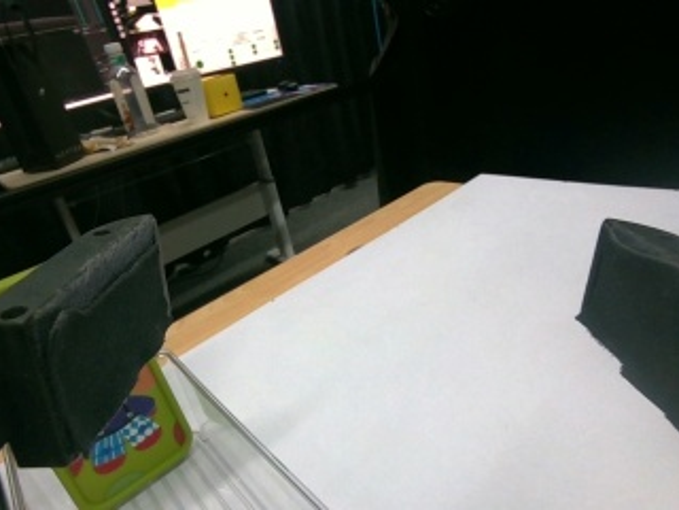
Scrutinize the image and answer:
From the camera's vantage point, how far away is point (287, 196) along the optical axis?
8.424ft

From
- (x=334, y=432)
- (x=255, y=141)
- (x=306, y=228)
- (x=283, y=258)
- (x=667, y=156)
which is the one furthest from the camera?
(x=306, y=228)

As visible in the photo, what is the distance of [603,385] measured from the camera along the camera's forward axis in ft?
0.979

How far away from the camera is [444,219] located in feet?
1.925

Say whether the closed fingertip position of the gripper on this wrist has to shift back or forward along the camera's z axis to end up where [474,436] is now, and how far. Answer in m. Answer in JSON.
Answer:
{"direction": "forward", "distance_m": 0.172}

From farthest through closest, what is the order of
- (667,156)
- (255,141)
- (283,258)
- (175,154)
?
(283,258) → (255,141) → (175,154) → (667,156)

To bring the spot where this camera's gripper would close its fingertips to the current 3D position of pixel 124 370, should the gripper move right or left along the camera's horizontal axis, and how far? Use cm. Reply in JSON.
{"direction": "left", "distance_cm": 4.7}

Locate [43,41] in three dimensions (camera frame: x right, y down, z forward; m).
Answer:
(-0.905, -0.652, 1.400)

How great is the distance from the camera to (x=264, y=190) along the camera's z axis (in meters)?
1.925

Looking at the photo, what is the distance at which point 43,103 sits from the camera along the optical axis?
42.01 inches

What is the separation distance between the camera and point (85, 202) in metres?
1.613

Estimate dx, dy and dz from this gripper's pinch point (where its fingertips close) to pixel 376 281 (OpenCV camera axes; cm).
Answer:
(2.8, 2.6, 36.9)

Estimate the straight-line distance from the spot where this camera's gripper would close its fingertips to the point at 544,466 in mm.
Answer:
213

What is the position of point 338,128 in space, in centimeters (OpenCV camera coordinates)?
(-0.6, -73.4, 268.1)

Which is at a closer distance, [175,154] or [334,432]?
[334,432]

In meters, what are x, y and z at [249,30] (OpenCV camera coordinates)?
(-0.339, -0.842, 1.728)

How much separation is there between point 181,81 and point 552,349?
49.24 inches

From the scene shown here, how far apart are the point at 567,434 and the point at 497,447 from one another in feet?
0.138

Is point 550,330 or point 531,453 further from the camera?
point 550,330

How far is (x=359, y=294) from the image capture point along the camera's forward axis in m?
0.464

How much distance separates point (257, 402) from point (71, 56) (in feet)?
5.061

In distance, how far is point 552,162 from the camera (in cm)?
113.0

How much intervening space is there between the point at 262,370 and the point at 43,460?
0.325 m

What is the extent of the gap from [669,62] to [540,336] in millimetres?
764

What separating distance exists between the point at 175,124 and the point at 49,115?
393 millimetres

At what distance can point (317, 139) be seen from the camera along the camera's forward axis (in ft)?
8.540

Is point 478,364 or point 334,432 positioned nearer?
point 334,432
